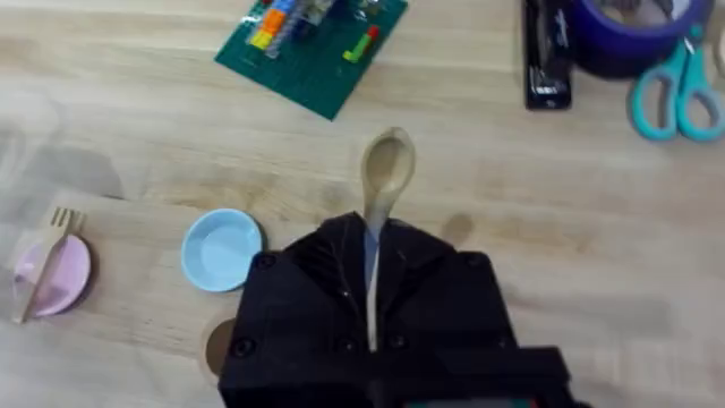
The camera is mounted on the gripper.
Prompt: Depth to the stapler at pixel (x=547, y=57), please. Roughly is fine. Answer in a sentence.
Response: It's 37 cm away.

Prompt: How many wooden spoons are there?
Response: There is one wooden spoon.

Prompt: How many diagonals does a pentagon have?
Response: A pentagon has five diagonals.

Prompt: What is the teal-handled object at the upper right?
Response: A pair of scissors.

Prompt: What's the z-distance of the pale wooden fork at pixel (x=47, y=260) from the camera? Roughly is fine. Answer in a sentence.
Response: It's roughly 41 cm from the lens.

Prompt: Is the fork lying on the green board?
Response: No, the fork is resting on the pink dish.

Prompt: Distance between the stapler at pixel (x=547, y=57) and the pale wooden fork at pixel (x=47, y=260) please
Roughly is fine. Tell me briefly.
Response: 51 cm

